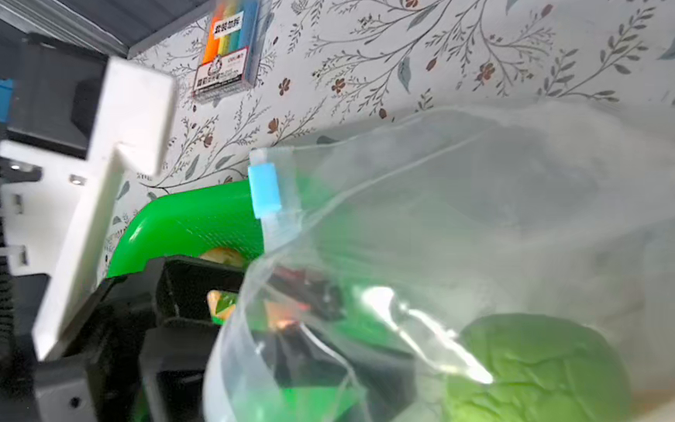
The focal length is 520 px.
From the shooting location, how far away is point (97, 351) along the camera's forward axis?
5.78 inches

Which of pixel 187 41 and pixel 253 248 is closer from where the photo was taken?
pixel 253 248

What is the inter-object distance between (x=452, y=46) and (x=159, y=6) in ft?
1.676

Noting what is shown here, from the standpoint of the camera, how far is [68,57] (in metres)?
0.147

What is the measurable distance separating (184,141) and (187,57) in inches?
4.83

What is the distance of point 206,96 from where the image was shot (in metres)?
0.599

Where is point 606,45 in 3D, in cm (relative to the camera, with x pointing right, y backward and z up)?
(16.0, -33.4, 9.3)

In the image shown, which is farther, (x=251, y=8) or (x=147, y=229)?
(x=251, y=8)

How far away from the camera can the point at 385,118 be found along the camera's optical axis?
16.72 inches

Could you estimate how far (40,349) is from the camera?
0.496 ft

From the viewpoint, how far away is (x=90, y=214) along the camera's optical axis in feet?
0.479

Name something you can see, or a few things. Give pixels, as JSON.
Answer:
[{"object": "bag", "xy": [390, 306]}]

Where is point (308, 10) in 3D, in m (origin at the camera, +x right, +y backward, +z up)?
(-0.032, -0.536, 0.188)

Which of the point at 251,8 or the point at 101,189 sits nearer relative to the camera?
the point at 101,189

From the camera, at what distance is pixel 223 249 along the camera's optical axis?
0.420m

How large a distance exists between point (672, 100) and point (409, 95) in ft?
0.571

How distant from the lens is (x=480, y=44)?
0.390 meters

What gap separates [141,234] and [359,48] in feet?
0.796
